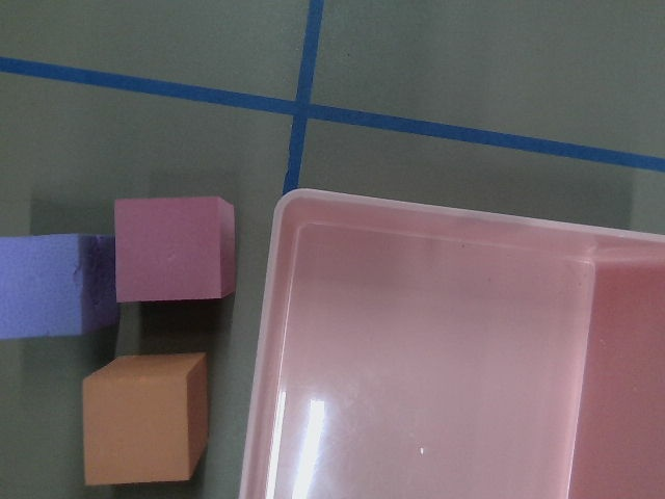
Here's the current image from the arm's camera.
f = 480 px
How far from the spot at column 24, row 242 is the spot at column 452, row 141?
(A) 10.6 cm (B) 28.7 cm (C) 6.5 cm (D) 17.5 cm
B
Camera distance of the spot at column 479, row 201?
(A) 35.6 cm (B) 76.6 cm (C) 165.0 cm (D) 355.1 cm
A
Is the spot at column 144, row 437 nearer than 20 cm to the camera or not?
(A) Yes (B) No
B
